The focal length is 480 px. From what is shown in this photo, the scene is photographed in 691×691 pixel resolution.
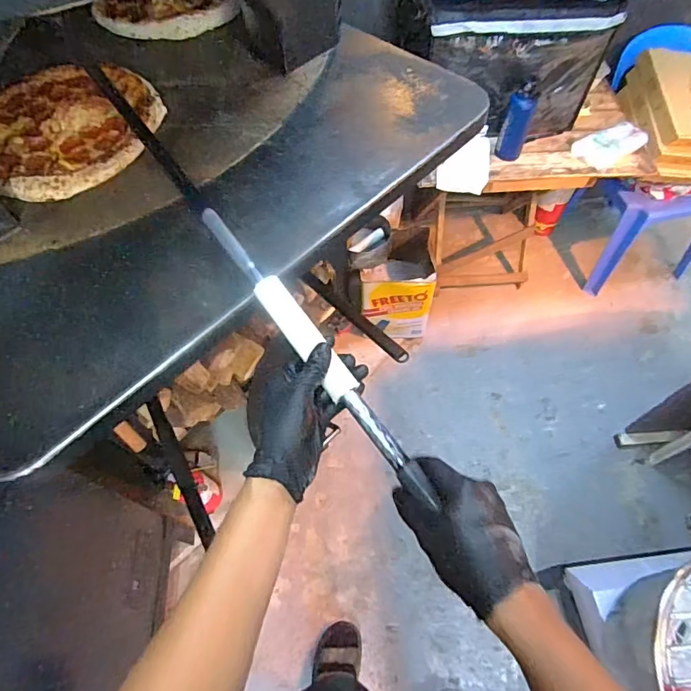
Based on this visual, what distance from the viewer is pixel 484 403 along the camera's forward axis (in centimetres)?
165.7

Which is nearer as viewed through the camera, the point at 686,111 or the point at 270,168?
the point at 270,168

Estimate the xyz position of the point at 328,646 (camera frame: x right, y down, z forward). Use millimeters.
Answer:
(-42, 765, 1323)

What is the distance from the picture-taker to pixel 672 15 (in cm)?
139.3

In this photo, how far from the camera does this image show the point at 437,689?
1.342 meters

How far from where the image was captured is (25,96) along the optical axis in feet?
2.379

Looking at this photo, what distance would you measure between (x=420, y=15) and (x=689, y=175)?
1002 mm

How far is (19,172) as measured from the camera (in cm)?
63.2

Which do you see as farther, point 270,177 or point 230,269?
point 270,177

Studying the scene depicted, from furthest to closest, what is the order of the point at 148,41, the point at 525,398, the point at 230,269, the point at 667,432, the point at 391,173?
the point at 525,398 > the point at 667,432 > the point at 148,41 > the point at 391,173 > the point at 230,269

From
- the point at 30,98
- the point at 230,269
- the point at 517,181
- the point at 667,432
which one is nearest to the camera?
the point at 230,269

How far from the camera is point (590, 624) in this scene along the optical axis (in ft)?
3.861

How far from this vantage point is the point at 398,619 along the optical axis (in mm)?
1449

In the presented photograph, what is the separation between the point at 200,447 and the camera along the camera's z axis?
4.892ft

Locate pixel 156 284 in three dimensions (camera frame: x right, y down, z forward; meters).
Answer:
(-0.221, -0.075, 0.562)

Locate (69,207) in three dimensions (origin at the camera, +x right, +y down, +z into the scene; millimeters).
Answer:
(-373, -189, 638)

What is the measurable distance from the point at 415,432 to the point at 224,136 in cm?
116.7

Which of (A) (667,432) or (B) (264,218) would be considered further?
(A) (667,432)

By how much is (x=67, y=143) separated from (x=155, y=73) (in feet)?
0.684

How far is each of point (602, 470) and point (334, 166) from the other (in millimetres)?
1364

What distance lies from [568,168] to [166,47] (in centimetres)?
104.7

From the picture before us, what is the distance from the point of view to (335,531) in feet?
5.028

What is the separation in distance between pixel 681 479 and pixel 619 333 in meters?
0.529
